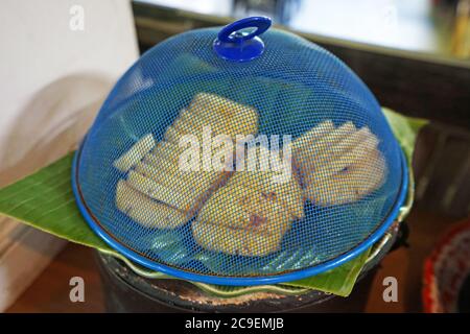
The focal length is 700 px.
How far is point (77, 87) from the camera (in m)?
0.83
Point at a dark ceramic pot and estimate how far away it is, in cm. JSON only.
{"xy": [203, 302], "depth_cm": 63.8}
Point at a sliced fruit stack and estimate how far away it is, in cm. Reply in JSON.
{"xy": [164, 170], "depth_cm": 63.6}
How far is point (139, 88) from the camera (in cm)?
66.9
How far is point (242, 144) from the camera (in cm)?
62.3
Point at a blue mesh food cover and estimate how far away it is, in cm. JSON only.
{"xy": [238, 158], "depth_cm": 62.4}
